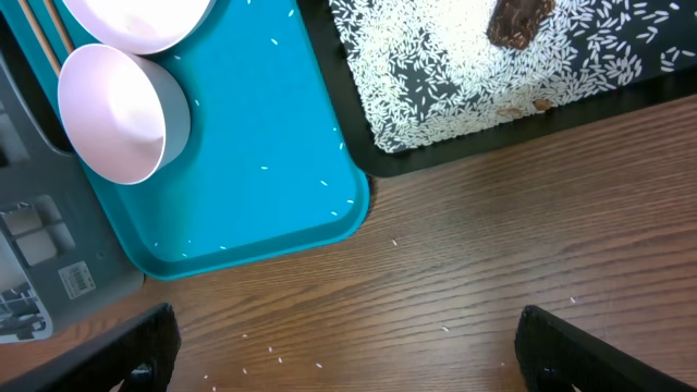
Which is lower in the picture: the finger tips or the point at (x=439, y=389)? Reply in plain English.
The point at (x=439, y=389) is lower in the picture.

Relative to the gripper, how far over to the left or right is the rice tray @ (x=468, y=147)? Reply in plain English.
The TCP must translate sideways to align with the rice tray @ (x=468, y=147), by 8.8 cm right.

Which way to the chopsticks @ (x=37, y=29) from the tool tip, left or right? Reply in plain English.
With respect to the fingers, the chopsticks @ (x=37, y=29) is located on the left.

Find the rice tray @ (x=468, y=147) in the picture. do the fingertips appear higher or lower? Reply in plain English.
The fingertips are lower in the picture.

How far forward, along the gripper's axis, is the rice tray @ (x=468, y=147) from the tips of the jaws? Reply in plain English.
The along-axis distance from the fingertips to the rice tray @ (x=468, y=147) works out to 17.5 cm.

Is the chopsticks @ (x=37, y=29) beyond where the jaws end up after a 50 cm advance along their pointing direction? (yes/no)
No.

